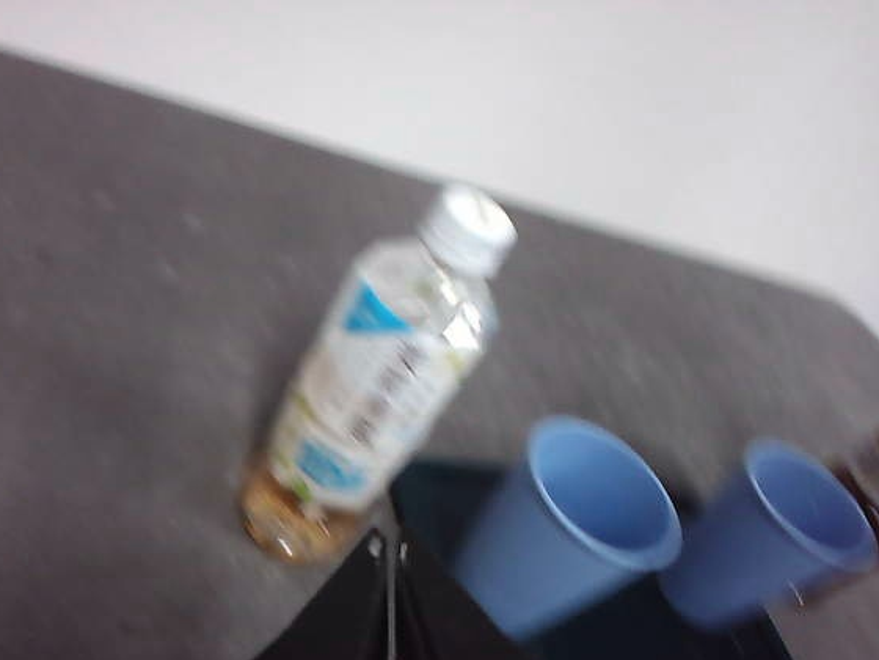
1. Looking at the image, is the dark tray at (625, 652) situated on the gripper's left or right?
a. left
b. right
b
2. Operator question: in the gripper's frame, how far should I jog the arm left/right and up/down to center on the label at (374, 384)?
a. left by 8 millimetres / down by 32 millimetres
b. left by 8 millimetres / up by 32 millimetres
a
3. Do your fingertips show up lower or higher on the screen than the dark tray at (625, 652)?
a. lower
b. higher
b
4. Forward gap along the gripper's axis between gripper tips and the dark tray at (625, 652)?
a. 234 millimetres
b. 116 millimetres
a
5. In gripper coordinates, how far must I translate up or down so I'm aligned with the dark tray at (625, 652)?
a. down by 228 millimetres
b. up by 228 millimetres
a
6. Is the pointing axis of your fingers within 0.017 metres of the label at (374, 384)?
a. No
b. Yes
a
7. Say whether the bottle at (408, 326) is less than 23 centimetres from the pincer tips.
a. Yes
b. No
a
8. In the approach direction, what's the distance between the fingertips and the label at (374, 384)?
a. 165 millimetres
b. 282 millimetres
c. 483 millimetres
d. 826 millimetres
a
